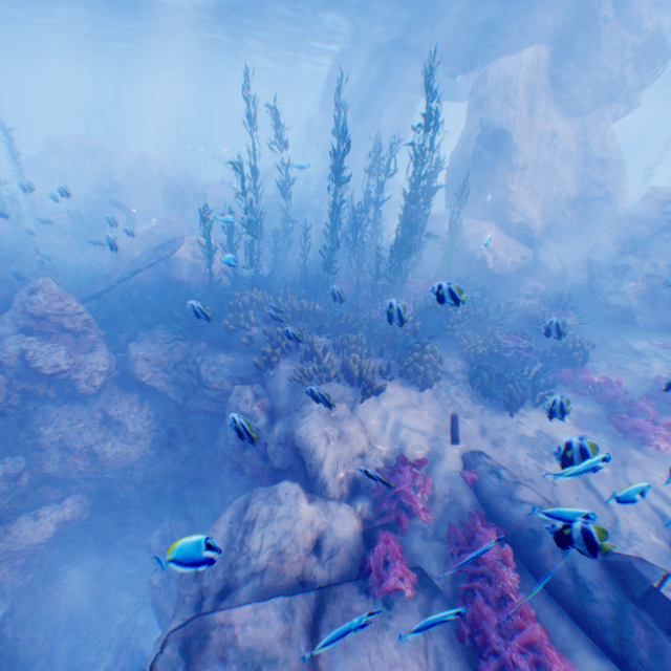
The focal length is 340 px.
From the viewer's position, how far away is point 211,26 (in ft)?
76.3

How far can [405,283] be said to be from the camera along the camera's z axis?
514 inches

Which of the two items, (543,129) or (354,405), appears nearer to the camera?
(354,405)

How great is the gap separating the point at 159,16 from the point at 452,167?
21367 millimetres

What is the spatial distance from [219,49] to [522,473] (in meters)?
38.6

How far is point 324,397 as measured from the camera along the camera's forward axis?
22.0 feet

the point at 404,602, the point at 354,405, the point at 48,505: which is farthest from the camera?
the point at 48,505

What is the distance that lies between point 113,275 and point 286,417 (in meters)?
9.93

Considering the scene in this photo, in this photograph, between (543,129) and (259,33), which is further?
(259,33)

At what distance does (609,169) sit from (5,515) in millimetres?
27875

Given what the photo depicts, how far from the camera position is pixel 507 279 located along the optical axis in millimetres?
16438

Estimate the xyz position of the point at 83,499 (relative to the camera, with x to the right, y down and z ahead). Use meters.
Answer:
(-8.16, 5.31, 10.85)

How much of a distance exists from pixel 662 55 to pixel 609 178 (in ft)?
17.9

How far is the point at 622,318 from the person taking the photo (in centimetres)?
1312

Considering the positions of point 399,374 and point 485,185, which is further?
point 485,185

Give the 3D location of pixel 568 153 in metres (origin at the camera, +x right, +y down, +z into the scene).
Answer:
(11.72, -9.14, 16.86)

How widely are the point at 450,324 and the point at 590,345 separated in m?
5.15

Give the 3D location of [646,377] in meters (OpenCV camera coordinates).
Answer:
(10.03, 1.37, 10.82)

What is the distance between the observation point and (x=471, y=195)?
1809 centimetres

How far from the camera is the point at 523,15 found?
1599cm

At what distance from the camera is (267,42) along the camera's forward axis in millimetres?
26188

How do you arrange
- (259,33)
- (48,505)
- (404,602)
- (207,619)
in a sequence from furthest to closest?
(259,33), (48,505), (404,602), (207,619)

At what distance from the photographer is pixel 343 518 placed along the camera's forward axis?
647cm
